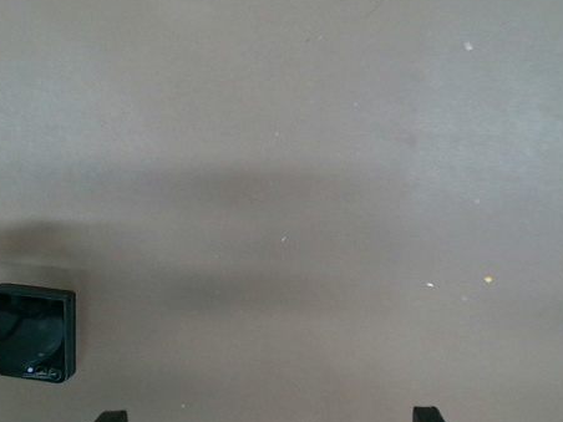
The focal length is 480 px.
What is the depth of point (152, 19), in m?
0.377
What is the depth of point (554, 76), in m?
0.350
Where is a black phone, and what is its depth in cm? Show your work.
Location: (33, 318)
Endpoints: (33, 286), (33, 379)
Size in pixels = 379 - 286 = 93 px
Real size ≈ 8.5 cm
Depth = focal length × real size / size in pixels = 480 × 8.5 / 93 = 43.9 cm
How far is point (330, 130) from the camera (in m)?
0.376
